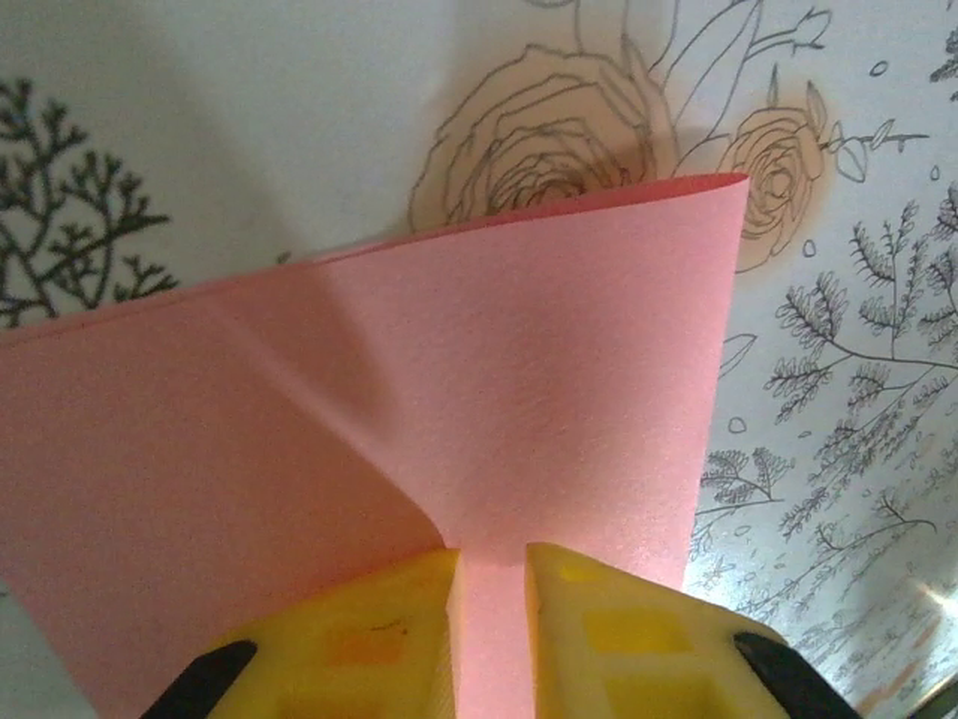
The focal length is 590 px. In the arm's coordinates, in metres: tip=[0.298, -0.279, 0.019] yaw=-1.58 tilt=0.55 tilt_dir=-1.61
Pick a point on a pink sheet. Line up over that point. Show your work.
Pink sheet: at (487, 388)
Spot straight below the gripper: (492, 570)
Gap right in the picture: about -0.001 m
Gap up in the picture: about 0.035 m
Picture right, in the arm's axes = (cos(yaw), sin(yaw)) = (cos(-1.58), sin(-1.58)) = (-0.009, -1.000)
Picture up, in the arm's axes = (-sin(yaw), cos(yaw)) = (1.000, -0.009)
Move = gap right * picture right + gap up * picture up = -0.001 * (-0.009, -1.000) + 0.035 * (1.000, -0.009) = (0.035, 0.001) m
Target = tip + move = (0.298, -0.279) + (0.035, 0.001) = (0.333, -0.278) m
Length of the move = sqrt(0.035^2 + 0.001^2) = 0.035 m
Lined up before moving (within 0.02 m)? 0.035 >= 0.02, so no
